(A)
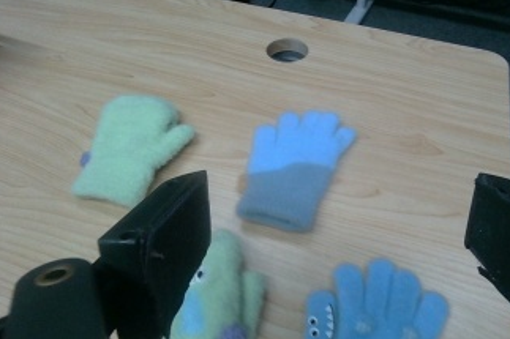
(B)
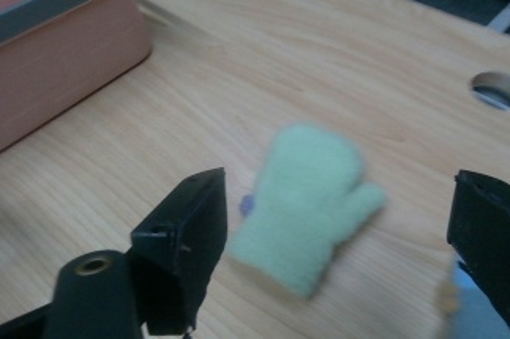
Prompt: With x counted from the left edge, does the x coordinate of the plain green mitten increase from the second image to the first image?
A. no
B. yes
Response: A

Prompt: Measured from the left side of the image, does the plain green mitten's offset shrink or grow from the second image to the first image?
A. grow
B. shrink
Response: B

